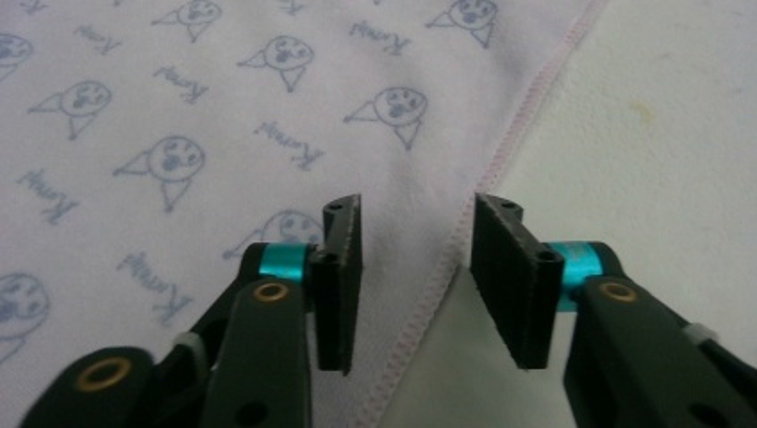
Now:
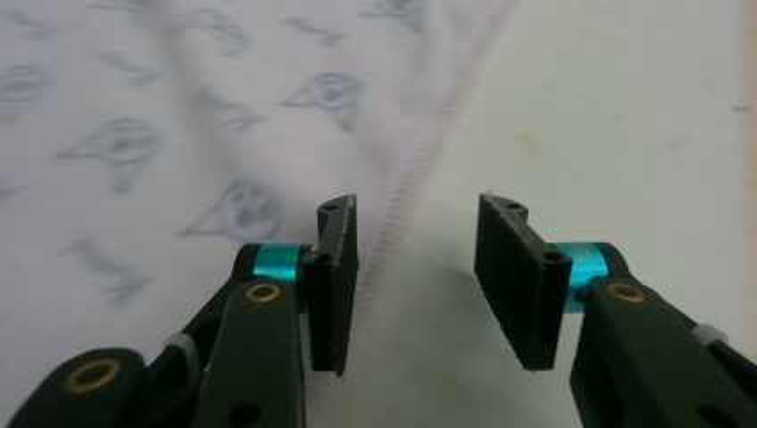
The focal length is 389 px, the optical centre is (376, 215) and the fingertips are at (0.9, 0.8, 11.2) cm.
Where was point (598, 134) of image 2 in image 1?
[719, 106]
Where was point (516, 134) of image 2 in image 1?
[629, 103]
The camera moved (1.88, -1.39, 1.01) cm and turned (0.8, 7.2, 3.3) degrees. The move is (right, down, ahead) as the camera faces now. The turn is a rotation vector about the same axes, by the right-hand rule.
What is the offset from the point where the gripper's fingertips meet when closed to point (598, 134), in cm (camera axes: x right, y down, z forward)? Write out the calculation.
Same point in image 1: (719, 106)
Lens distortion: small
With the camera's turn undone = (719, 106) rotated by (-0.8, -7.2, -3.3) degrees = (634, 105)
Parallax in x = 634 - 598 = 36 px
Pixels from centre = 634 - 376 = 258 px
Depth = (focal length × move right - pixels from centre × move ahead) / parallax = (389 × 1.88 - 258 × 1.01) / 36 = (731.32 - 260.58) / 36 = 470.74 / 36 = 13.1 cm
Right of the camera = (x - centre x) × depth / focal length = (598 - 376) × 13.1 / 389 = 7.5 cm
Down from the camera = (y - centre y) × depth / focal length = (134 - 215) × 13.1 / 389 = -2.7 cm
From the fingertips = (right, down, depth) - fingertips = (7.5, -2.7, 13.1) - (0.9, 0.8, 11.2) = (6.6, -3.5, 1.9) cm
Between the fingers? no
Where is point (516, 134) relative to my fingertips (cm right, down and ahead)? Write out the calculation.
Same point in image 1: (629, 103)
Lens distortion: small
With the camera's turn undone = (629, 103) rotated by (-0.8, -7.2, -3.3) degrees = (558, 104)
Parallax in x = 558 - 516 = 42 px
Pixels from centre = 558 - 376 = 182 px
Depth = (focal length × move right - pixels from centre × move ahead) / parallax = (389 × 1.88 - 182 × 1.01) / 42 = (731.32 - 183.82) / 42 = 547.5 / 42 = 13.0 cm
Right of the camera = (x - centre x) × depth / focal length = (516 - 376) × 13.0 / 389 = 4.7 cm
Down from the camera = (y - centre y) × depth / focal length = (134 - 215) × 13.0 / 389 = -2.7 cm
From the fingertips = (right, down, depth) - fingertips = (4.7, -2.7, 13.0) - (0.9, 0.8, 11.2) = (3.8, -3.5, 1.8) cm
Between the fingers? no
